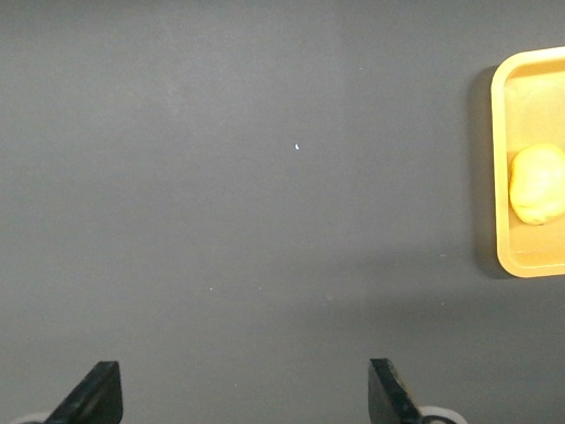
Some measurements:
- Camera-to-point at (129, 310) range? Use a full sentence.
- The point at (129, 310) appears at a camera distance of 22.6in.
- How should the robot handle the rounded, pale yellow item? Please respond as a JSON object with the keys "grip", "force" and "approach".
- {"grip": "close the fingers on opposite sides of the item", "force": "gentle, as the item may be soft or slippery", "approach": "from directly above, keeping clear of the surrounding rim"}
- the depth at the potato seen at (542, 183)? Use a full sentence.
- The potato seen at (542, 183) lies at roughly 18.7in from the camera.
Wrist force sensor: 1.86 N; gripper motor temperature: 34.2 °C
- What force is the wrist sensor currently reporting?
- 1.86 N
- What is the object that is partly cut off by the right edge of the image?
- A shallow tray
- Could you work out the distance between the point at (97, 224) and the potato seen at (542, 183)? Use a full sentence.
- Between the point at (97, 224) and the potato seen at (542, 183), the distance is 21.4in.
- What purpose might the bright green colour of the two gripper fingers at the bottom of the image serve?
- The fingers are black, not green.
